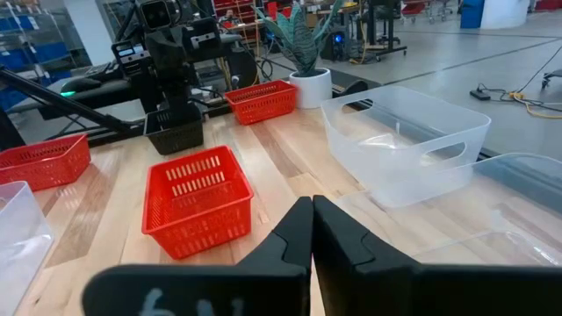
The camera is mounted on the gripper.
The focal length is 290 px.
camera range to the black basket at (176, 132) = 55.4 centimeters
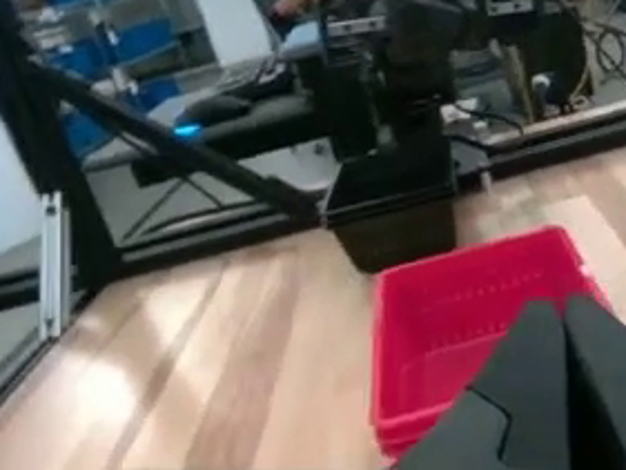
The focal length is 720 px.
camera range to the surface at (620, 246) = 52.3 centimeters
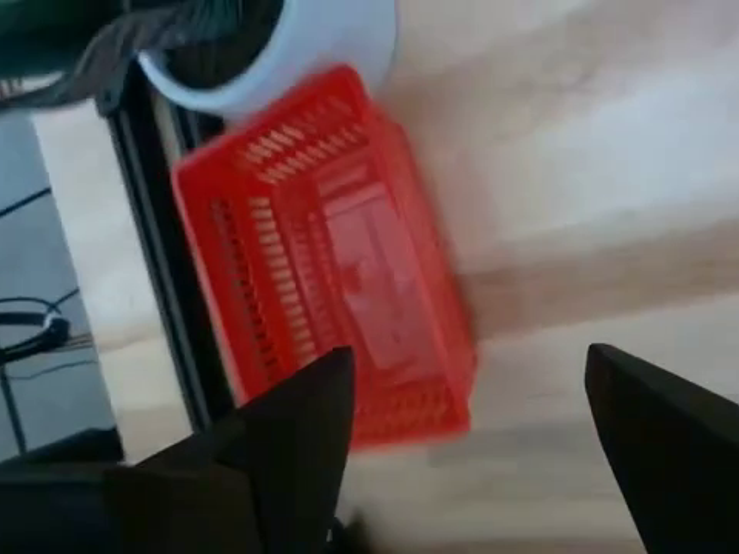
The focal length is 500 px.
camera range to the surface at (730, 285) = 18.8 centimeters
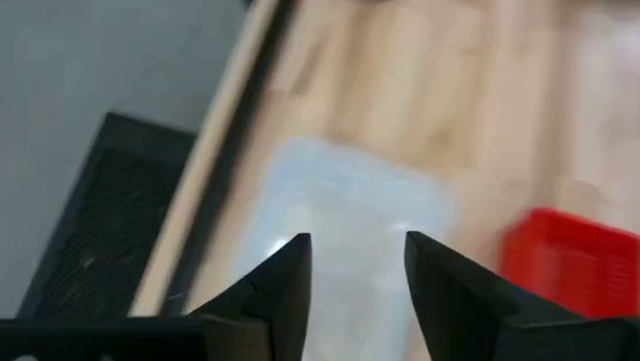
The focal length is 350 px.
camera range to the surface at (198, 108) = 129.3 centimeters
